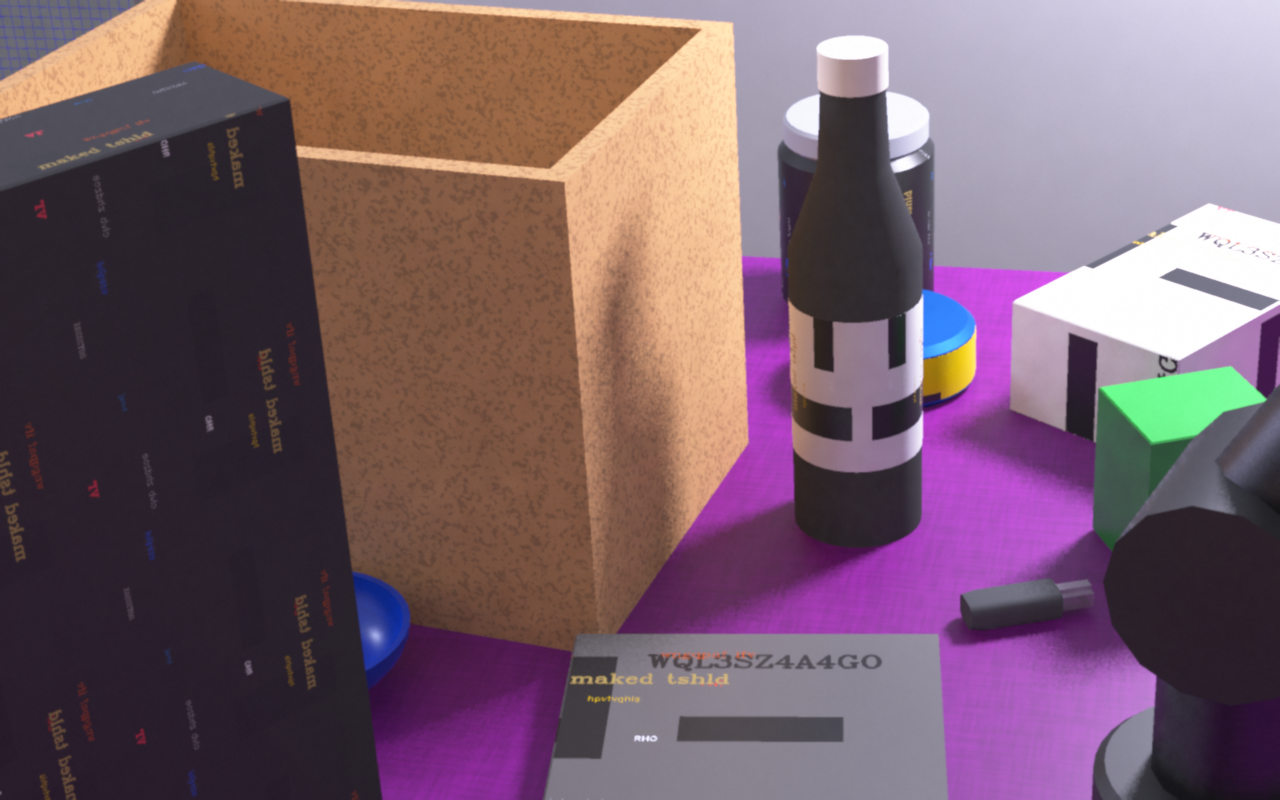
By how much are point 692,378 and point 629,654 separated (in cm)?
15.6

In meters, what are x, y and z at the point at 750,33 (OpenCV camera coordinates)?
(0.077, -0.256, 1.578)

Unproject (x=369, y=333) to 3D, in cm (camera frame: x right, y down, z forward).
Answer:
(-11.3, -2.8, 94.5)

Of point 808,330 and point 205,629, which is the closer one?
point 205,629

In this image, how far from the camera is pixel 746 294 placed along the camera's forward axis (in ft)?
4.270

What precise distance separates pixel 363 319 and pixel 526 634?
157 millimetres

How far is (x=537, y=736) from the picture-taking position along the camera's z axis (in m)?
0.928

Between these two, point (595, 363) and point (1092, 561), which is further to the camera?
point (1092, 561)

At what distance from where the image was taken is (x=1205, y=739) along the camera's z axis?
79.3 centimetres

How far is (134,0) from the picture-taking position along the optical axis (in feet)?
7.950

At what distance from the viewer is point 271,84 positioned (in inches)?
44.74

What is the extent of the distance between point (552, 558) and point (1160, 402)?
27.7 centimetres

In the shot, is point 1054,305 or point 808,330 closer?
point 808,330

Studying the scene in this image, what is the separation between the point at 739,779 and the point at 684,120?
298mm

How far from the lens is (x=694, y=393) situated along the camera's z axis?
1.054 m

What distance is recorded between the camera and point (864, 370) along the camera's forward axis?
1004 mm

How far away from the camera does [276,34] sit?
112.2cm
